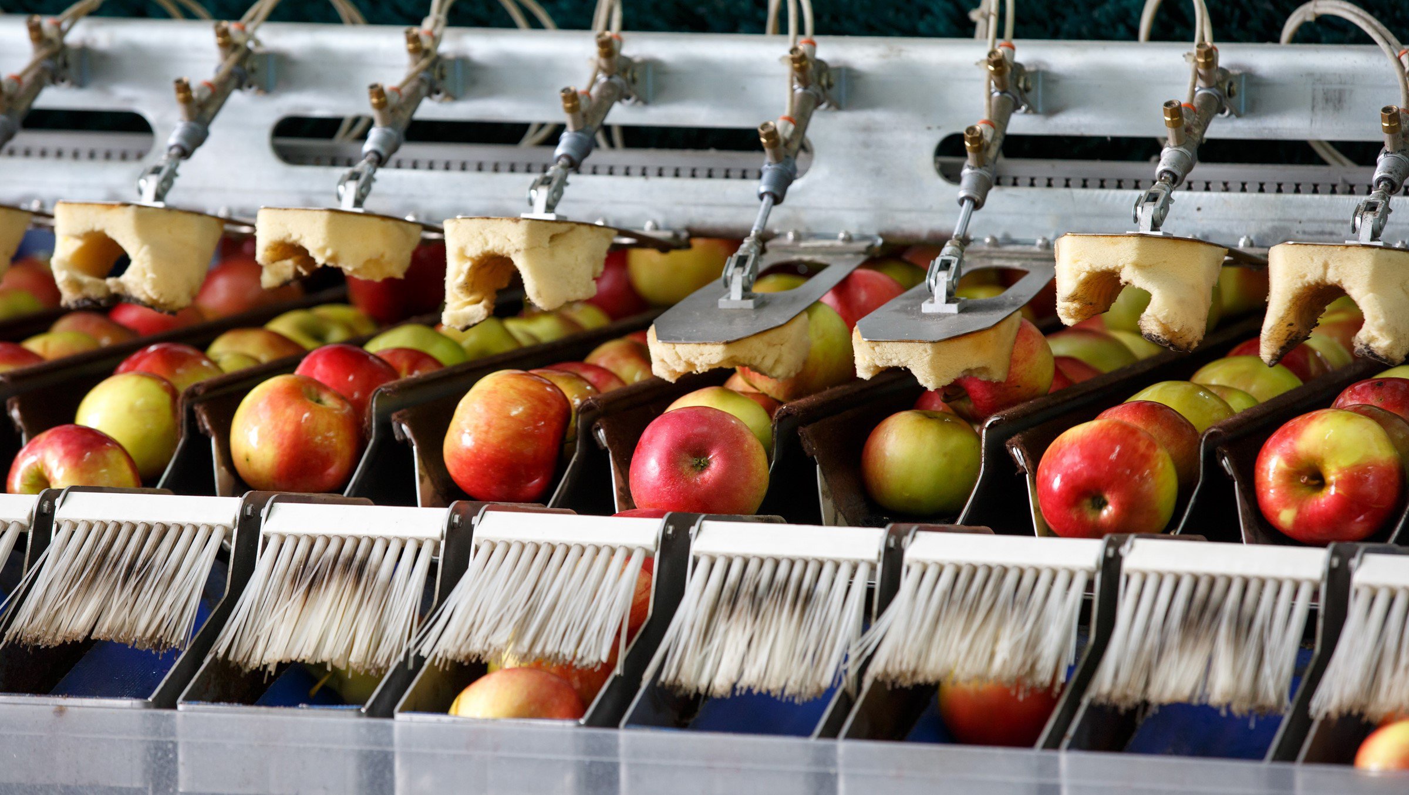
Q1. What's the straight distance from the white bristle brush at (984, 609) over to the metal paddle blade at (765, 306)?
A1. About 27.6cm.

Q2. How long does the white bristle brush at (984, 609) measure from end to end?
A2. About 11.9cm.

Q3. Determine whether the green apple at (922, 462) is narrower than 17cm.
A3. Yes.

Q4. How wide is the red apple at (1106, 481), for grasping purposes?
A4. About 7.6cm.

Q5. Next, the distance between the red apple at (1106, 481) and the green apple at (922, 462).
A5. About 13.2cm.

